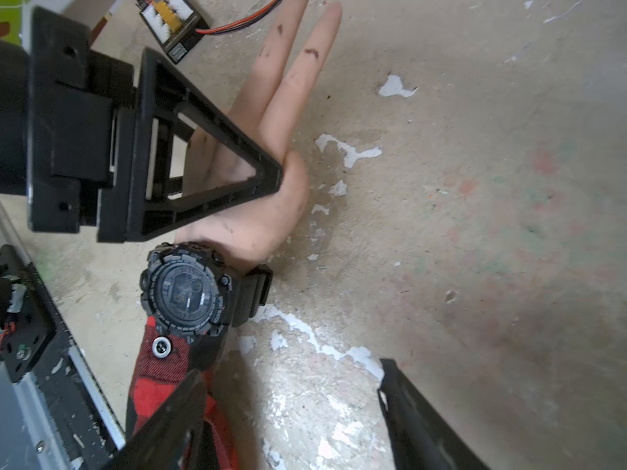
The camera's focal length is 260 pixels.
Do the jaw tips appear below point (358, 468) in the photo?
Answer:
no
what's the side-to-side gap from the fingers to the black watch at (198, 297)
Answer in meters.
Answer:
left by 0.054 m
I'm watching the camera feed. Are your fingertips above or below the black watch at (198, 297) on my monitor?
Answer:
below
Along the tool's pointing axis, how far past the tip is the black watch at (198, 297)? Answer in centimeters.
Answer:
5.6 cm
